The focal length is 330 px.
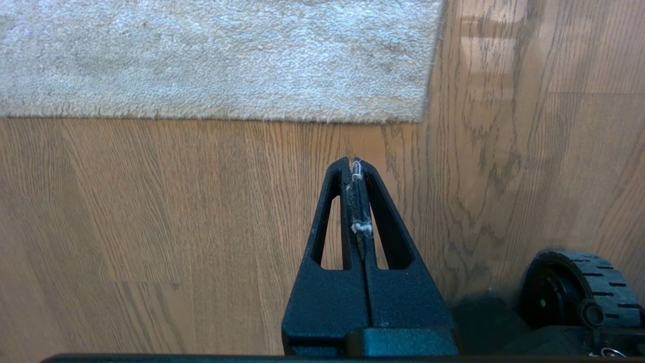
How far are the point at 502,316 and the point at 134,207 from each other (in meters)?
0.584

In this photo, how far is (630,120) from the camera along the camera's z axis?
1.344 feet

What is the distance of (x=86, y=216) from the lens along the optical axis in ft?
1.693

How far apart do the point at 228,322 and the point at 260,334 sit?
0.063 metres

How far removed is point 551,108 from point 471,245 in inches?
8.70

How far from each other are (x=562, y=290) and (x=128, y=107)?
619 mm

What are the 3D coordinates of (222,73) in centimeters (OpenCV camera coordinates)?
(-12.2, -14.3, 39.7)

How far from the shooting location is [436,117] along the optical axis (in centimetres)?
42.1

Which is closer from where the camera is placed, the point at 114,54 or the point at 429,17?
the point at 429,17

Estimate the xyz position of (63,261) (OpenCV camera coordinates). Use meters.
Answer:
(-0.453, 0.126, 0.564)

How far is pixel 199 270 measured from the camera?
1.789 feet

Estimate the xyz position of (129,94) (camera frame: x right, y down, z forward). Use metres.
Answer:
(-0.248, -0.123, 0.415)

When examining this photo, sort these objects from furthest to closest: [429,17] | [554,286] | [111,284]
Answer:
1. [111,284]
2. [554,286]
3. [429,17]

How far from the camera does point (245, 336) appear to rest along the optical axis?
0.605m

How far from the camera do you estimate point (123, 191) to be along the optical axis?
0.489 meters

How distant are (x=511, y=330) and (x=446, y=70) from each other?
366mm

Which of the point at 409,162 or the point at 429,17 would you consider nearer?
the point at 429,17

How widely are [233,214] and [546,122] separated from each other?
1.479 feet

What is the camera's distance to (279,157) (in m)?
0.453

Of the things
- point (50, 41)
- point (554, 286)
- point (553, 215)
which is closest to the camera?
point (50, 41)

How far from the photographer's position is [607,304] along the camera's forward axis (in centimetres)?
38.2

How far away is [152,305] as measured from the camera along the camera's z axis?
0.590m

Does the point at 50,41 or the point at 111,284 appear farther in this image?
the point at 111,284
